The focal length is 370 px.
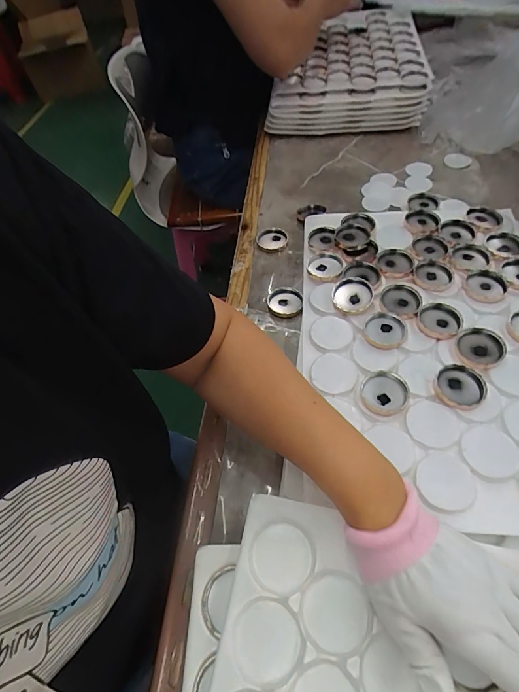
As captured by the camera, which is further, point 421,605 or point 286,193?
point 286,193

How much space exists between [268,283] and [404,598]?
1.298 ft

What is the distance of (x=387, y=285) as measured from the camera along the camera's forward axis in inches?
18.88

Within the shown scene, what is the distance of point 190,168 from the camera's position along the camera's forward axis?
93.4 cm

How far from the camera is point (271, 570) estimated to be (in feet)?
1.006

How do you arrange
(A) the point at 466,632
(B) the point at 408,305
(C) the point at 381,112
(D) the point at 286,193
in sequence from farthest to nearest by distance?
(C) the point at 381,112, (D) the point at 286,193, (B) the point at 408,305, (A) the point at 466,632

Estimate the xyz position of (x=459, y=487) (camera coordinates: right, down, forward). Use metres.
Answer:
(0.181, 0.128, 0.339)

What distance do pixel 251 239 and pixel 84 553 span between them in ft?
1.598

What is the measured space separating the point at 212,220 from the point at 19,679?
37.91 inches

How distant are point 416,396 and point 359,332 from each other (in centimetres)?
9.9

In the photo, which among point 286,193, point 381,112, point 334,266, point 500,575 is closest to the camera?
point 500,575

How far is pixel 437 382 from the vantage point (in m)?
0.396

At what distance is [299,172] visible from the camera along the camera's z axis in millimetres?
723

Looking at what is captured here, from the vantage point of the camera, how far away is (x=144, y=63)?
824 millimetres

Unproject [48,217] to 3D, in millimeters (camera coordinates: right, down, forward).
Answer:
(-108, -66, 192)

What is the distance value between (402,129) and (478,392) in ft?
1.986

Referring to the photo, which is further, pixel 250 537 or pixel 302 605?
pixel 250 537

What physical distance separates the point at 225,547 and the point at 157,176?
1128 mm

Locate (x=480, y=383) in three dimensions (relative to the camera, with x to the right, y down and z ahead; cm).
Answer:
(22.9, 3.9, 38.8)

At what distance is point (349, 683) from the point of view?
263 millimetres

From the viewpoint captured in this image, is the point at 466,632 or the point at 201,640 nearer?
the point at 466,632

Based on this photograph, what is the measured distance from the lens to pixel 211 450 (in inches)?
15.78

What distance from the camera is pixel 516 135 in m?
0.636
